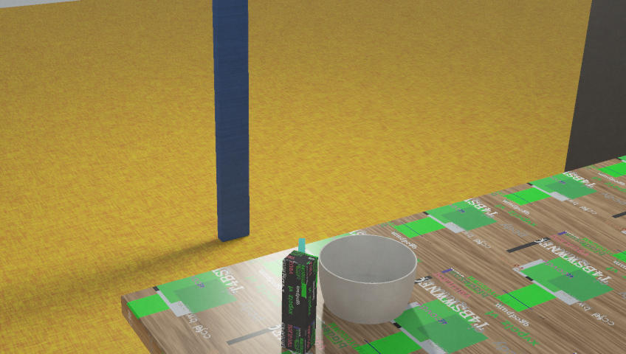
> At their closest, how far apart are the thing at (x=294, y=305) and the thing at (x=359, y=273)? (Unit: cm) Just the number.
5
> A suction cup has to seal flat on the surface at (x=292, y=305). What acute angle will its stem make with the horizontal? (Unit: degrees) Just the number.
0
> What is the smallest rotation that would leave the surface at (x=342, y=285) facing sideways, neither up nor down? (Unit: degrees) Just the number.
1
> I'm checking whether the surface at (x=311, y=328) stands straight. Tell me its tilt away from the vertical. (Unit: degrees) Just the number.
0
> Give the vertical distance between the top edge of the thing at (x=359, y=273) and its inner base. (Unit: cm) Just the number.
5
